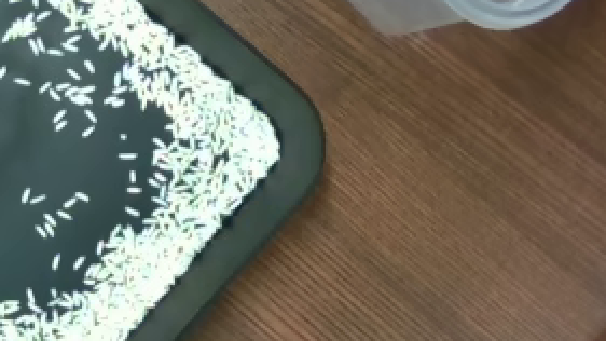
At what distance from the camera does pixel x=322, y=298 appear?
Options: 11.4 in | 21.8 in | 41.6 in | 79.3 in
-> 11.4 in
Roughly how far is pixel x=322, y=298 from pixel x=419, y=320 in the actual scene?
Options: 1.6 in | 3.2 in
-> 1.6 in
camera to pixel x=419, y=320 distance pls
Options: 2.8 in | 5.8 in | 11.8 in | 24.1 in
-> 11.8 in
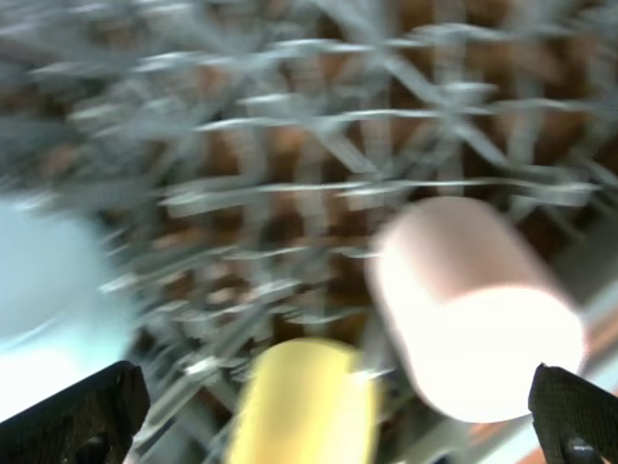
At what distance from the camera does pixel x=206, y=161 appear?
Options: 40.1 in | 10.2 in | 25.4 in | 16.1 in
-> 10.2 in
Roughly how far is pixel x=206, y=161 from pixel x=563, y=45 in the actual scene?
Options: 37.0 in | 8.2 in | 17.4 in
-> 8.2 in
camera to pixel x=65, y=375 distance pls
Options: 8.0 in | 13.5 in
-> 8.0 in
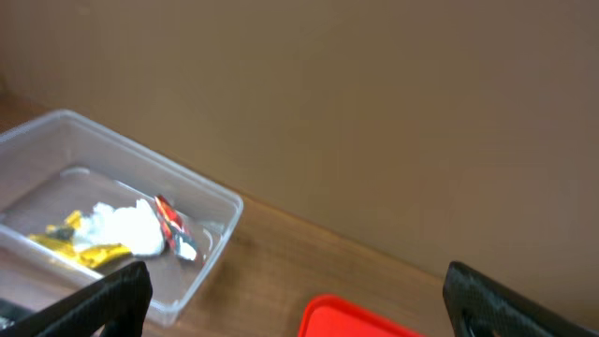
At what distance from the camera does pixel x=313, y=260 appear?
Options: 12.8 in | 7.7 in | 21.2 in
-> 21.2 in
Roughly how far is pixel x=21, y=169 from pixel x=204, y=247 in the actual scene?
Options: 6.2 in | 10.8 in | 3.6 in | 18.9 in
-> 10.8 in
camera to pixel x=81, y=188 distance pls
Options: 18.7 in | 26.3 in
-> 18.7 in
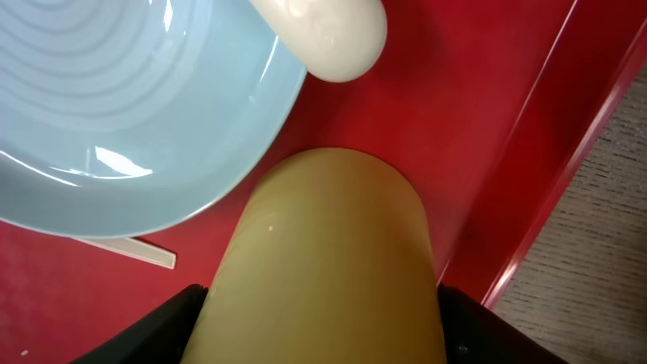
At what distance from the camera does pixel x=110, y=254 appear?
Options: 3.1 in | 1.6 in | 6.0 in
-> 6.0 in
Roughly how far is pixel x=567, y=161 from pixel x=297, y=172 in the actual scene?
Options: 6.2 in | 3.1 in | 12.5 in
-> 3.1 in
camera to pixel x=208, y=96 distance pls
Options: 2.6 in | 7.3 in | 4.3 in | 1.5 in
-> 4.3 in
